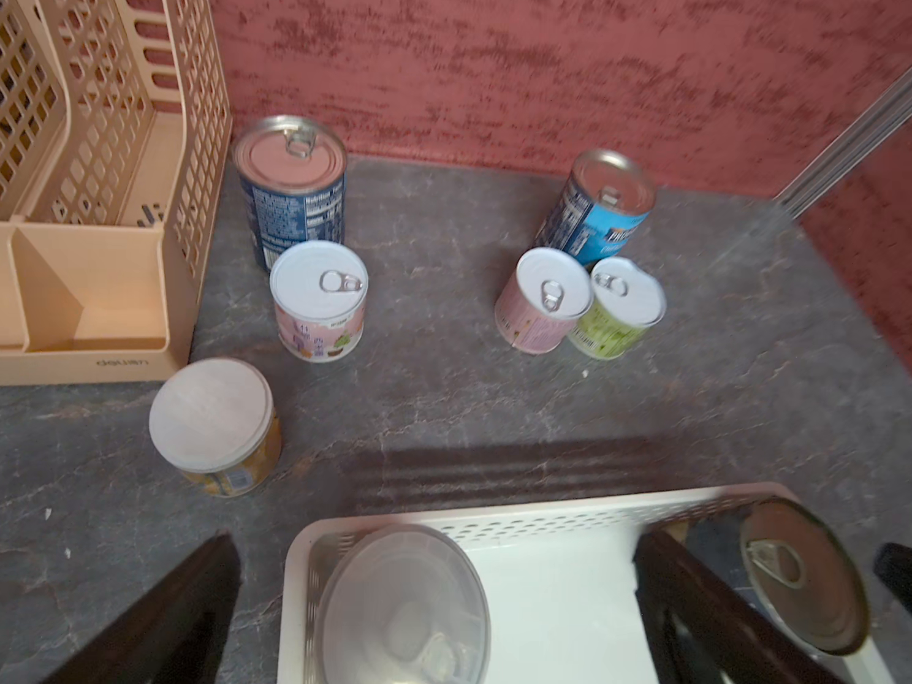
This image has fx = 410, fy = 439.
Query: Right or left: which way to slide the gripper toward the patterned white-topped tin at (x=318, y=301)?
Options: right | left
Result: left
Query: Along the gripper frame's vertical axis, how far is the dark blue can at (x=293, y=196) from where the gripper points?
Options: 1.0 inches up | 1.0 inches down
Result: 1.0 inches up
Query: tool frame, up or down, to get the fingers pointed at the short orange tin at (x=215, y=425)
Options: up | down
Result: down
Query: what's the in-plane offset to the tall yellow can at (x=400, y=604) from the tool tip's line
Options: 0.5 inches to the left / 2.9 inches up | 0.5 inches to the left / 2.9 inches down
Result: 0.5 inches to the left / 2.9 inches down
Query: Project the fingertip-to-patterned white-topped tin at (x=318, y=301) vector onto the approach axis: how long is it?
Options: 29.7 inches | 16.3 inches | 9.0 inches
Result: 9.0 inches
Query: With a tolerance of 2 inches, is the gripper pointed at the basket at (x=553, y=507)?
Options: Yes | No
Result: No
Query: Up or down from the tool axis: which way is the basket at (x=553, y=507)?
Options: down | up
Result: down
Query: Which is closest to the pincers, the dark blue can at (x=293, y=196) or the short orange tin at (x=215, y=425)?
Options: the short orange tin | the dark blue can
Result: the short orange tin
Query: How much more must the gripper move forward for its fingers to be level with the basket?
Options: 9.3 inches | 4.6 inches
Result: 4.6 inches
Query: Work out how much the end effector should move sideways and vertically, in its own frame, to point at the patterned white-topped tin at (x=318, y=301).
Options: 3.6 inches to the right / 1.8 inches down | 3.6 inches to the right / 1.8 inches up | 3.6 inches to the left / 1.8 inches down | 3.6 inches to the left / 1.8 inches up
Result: 3.6 inches to the left / 1.8 inches down
